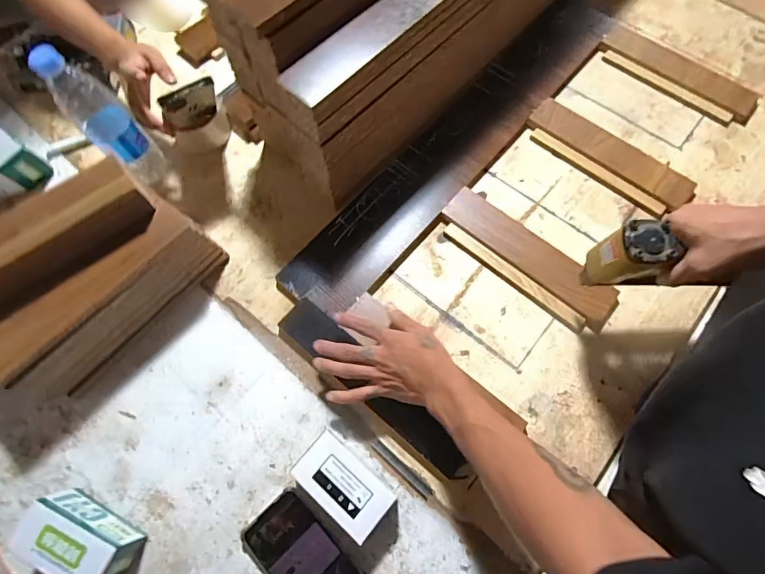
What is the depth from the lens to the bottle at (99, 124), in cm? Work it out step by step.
Opposite edges: (31, 48), (167, 180)
True size across the line of sight ≈ 26.1 cm
Size in pixels = √((167 − 31)² + (180 − 48)²) = 190 px
Focal length ≈ 420 px
Depth = focal length × true size ÷ size in pixels = 420 × 26.1 ÷ 190 = 57.7 cm
